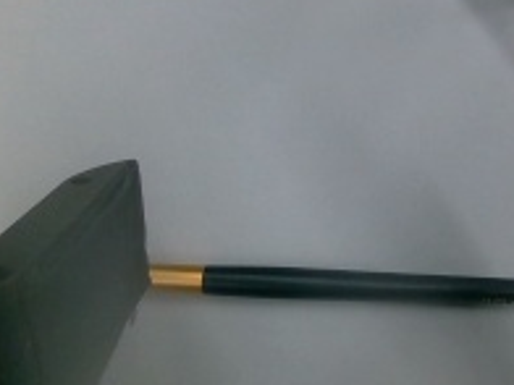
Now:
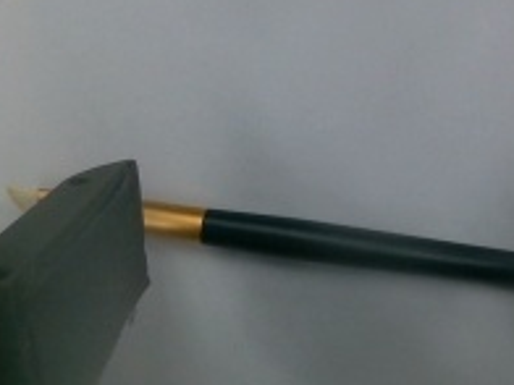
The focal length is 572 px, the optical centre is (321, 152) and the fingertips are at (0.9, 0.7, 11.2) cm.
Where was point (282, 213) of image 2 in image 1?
[269, 263]
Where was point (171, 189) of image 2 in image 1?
[171, 251]
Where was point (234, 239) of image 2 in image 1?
[233, 288]
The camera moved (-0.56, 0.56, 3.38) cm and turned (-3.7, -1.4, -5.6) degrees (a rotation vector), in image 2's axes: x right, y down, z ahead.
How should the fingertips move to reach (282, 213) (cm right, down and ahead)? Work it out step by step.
Match in image 1: (269, 263)
Lens distortion: small, but the shift is too small to rely on once the turn is undone
Depth ≈ 12.4 cm
Right of the camera = (x − centre x) × depth ÷ focal length = (282 − 321) × 12.4 ÷ 572 = -0.8 cm
Down from the camera = (y − centre y) × depth ÷ focal length = (213 − 152) × 12.4 ÷ 572 = 1.3 cm
From the fingertips = (right, down, depth) − fingertips = (-0.8, 1.3, 12.4) − (0.9, 0.7, 11.2) = (-1.7, 0.6, 1.2) cm
Between the fingers? maybe
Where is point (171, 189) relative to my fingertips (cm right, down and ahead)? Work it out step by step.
Match in image 1: (171, 251)
Lens distortion: small, but the shift is too small to rely on once the turn is undone
Depth ≈ 12.6 cm
Right of the camera = (x − centre x) × depth ÷ focal length = (171 − 321) × 12.6 ÷ 572 = -3.3 cm
Down from the camera = (y − centre y) × depth ÷ focal length = (189 − 152) × 12.6 ÷ 572 = 0.8 cm
From the fingertips = (right, down, depth) − fingertips = (-3.3, 0.8, 12.6) − (0.9, 0.7, 11.2) = (-4.2, 0.1, 1.4) cm
Between the fingers? maybe
